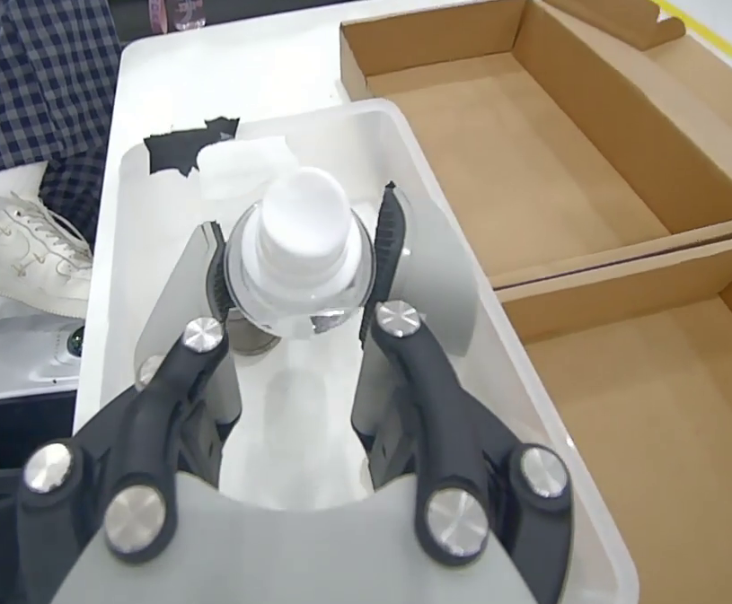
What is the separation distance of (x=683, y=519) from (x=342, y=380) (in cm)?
20.9

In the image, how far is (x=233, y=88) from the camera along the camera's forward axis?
0.448m

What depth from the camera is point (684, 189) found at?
1.099ft

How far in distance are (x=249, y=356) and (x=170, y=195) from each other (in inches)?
5.16

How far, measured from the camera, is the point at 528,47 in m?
0.450

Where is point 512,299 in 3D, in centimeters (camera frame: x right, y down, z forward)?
(8.0, -0.1, 25.3)

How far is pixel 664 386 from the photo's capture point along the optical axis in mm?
304

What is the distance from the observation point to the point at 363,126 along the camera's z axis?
0.294m

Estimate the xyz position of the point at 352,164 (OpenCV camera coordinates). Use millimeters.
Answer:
(-12, -105, 324)

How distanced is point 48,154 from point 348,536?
596mm

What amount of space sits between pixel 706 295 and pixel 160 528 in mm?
382

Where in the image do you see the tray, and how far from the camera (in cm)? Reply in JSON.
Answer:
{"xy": [498, 379], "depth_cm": 21.8}

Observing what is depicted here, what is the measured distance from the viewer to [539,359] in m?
0.309

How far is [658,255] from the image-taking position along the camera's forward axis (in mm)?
270

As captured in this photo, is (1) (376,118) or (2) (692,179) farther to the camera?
(2) (692,179)

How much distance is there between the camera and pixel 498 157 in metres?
0.395

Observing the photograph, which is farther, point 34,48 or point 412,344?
point 34,48

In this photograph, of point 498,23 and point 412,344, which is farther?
point 498,23
